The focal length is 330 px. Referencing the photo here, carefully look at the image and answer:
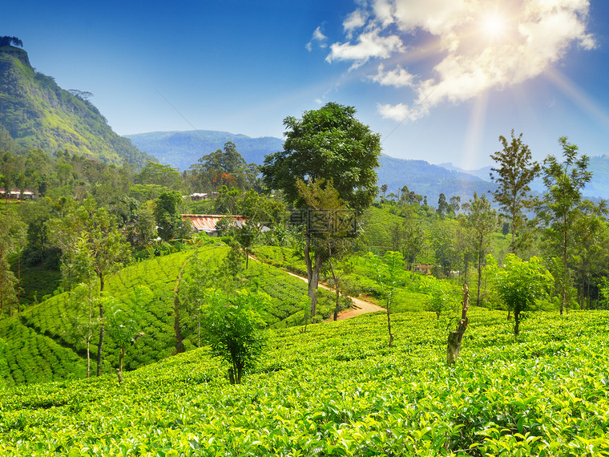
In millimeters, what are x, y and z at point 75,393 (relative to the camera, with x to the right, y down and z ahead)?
(-9552, 6866, 13618)

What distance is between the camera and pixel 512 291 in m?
12.9

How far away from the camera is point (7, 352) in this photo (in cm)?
2897

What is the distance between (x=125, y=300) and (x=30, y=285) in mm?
30909

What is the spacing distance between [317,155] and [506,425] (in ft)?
68.2

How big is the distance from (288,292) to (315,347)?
21171 mm

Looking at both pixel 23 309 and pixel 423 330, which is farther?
pixel 23 309

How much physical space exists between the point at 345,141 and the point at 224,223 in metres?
50.2

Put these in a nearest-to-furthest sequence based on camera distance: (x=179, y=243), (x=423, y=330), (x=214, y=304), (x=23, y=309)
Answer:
(x=214, y=304) < (x=423, y=330) < (x=23, y=309) < (x=179, y=243)

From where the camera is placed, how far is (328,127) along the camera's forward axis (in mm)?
25410

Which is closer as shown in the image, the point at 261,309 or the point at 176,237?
the point at 261,309

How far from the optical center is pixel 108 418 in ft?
25.6

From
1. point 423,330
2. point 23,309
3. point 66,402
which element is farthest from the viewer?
point 23,309

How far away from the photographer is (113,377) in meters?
16.8

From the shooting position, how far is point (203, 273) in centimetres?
2974

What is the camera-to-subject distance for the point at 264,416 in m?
4.95

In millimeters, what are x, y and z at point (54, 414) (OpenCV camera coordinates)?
(-7793, 5810, 10167)

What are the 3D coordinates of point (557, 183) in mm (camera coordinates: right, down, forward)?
(16813, -3019, 22645)

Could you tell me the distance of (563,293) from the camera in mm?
22489

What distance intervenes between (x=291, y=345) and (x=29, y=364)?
937 inches

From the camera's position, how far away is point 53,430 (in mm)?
8107

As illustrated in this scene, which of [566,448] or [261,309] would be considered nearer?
[566,448]

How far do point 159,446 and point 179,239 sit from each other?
68166mm
